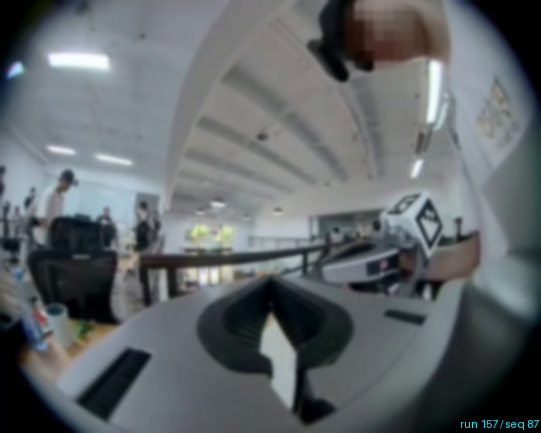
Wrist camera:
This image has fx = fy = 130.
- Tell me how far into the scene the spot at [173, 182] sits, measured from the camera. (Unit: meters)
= 2.33
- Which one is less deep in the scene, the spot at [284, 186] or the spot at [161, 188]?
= spot at [161, 188]
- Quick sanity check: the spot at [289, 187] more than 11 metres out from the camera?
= No.
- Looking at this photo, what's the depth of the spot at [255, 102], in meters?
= 1.91
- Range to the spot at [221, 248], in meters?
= 6.33
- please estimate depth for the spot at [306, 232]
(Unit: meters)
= 6.44
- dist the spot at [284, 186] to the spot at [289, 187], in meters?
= 0.35
